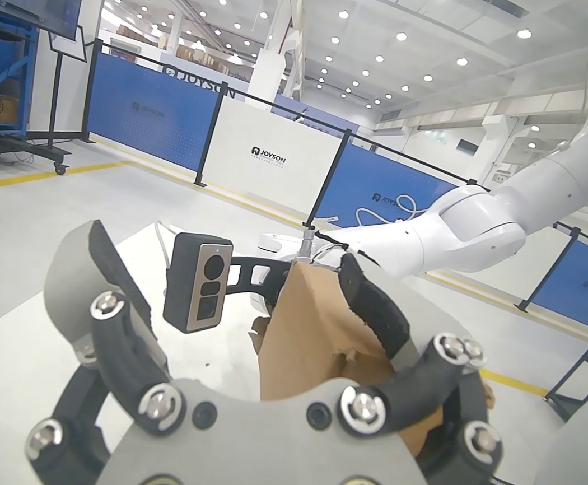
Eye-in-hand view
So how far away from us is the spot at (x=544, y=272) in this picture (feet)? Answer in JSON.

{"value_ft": 10.4}

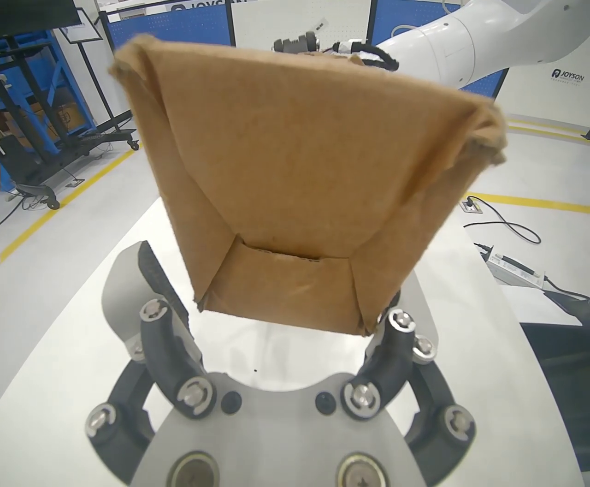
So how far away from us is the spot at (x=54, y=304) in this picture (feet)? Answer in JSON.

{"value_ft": 3.2}

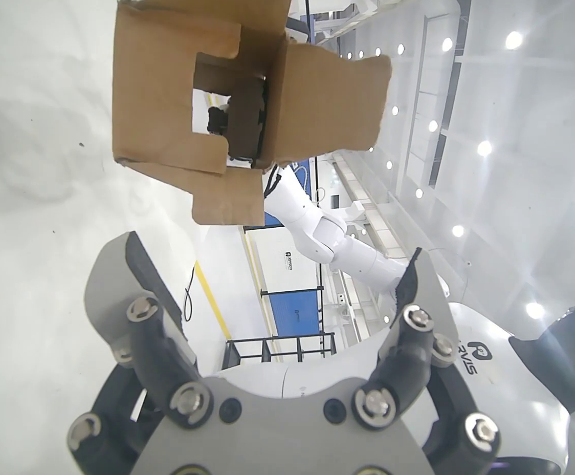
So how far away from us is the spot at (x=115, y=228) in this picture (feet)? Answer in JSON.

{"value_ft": 1.1}

